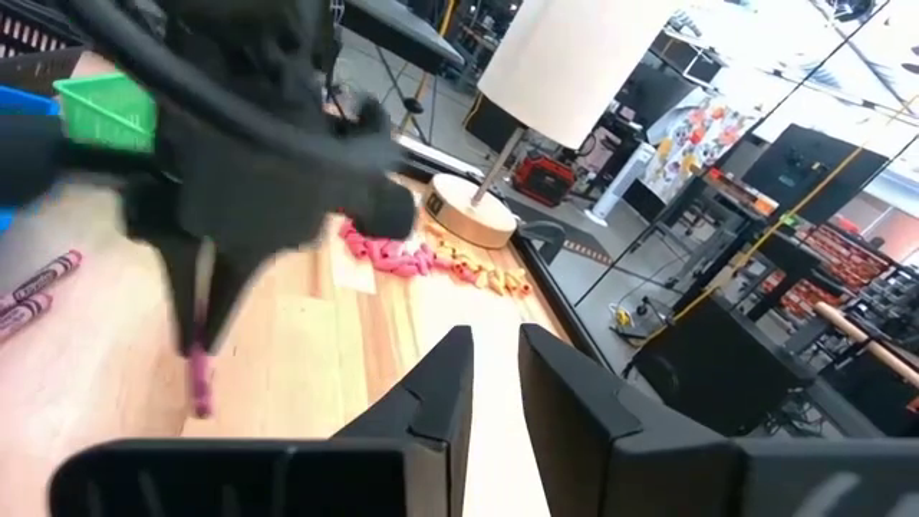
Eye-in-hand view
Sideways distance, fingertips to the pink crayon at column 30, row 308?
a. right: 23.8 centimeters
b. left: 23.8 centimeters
b. left: 23.8 centimeters
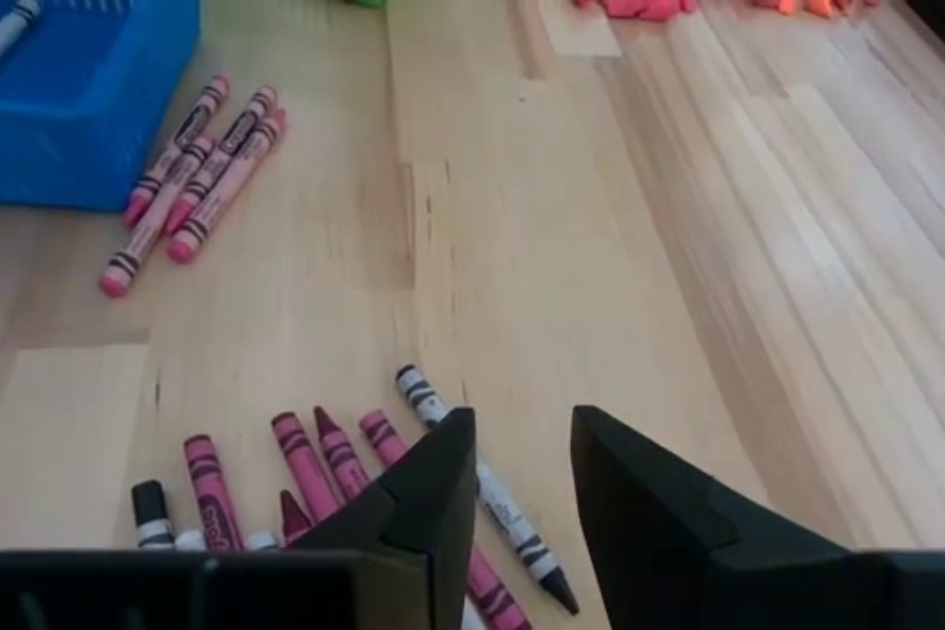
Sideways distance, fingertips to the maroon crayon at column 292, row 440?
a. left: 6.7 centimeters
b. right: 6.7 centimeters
a. left: 6.7 centimeters
